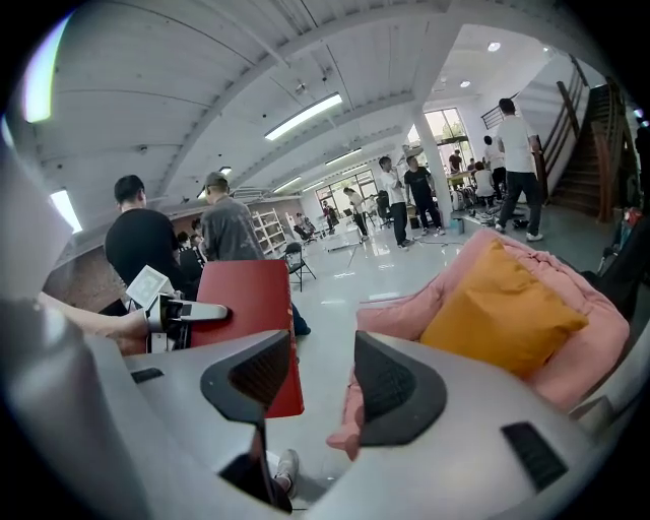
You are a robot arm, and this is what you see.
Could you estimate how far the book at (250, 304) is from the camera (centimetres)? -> 24.2 centimetres
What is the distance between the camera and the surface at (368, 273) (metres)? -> 2.401 metres
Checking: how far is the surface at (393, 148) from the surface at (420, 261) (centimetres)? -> 444.6 centimetres
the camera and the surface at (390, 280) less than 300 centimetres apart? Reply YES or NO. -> YES
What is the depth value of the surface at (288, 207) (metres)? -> 4.928 metres
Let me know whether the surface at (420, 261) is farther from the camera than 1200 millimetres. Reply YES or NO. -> YES
